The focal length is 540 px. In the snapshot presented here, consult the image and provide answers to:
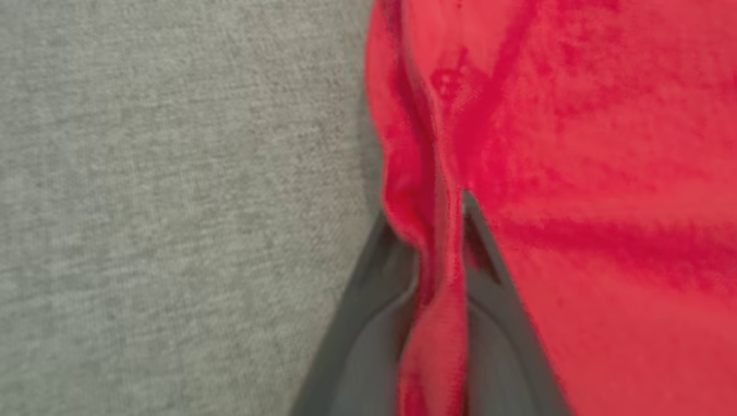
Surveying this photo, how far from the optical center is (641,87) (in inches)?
4.30

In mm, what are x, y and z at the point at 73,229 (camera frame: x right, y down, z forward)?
(-48, 3, 92)

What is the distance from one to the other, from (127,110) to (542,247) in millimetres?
82

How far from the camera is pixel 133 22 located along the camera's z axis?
0.383 feet

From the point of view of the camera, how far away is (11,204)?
0.09 meters

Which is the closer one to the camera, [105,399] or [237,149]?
[105,399]

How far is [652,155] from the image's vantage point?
10.2 centimetres

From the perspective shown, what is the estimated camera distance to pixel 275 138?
0.10m

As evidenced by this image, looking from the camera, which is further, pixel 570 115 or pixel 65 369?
pixel 570 115

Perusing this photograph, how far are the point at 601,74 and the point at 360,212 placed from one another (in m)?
0.06

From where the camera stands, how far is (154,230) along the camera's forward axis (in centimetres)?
9.3

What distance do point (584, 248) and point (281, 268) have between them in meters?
0.05

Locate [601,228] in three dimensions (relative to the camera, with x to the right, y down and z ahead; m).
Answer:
(0.042, 0.004, 0.093)

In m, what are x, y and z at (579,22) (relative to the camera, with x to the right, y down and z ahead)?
(0.048, -0.042, 0.115)

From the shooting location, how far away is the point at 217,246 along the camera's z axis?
9.3cm

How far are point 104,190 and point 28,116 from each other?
0.074 ft

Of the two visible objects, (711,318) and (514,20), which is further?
(514,20)

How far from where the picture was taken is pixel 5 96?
10.3 centimetres

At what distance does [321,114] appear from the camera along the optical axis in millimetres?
110

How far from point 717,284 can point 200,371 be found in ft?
0.29
